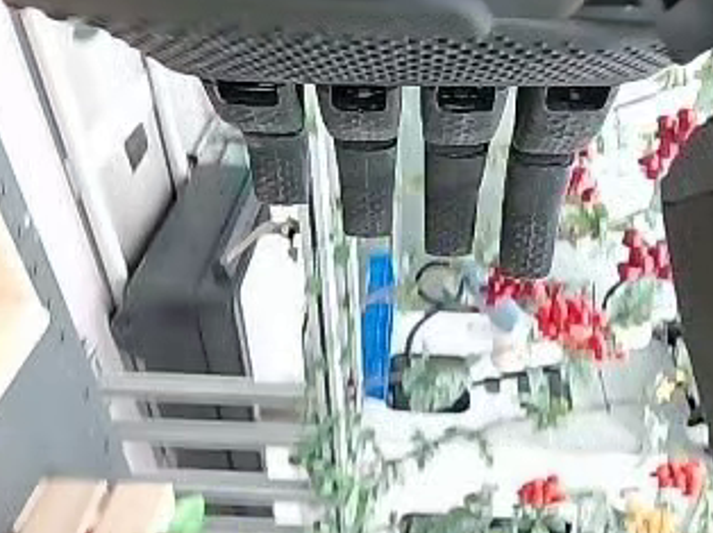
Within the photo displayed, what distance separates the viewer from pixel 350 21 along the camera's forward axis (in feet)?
0.206

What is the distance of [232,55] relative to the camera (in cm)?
8.5

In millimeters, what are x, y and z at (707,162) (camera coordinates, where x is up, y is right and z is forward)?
(12, 39, 74)

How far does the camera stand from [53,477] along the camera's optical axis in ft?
2.548

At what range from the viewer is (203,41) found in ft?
0.263

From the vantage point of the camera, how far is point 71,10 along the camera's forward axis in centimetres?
6.3

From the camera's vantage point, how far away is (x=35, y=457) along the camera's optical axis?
75.6 centimetres

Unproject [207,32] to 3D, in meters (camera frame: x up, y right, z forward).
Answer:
(0.023, -0.015, 0.071)

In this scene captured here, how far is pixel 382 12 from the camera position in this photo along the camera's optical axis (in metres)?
0.061

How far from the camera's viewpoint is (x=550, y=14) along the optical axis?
0.204ft

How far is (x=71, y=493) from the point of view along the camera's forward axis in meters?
0.728
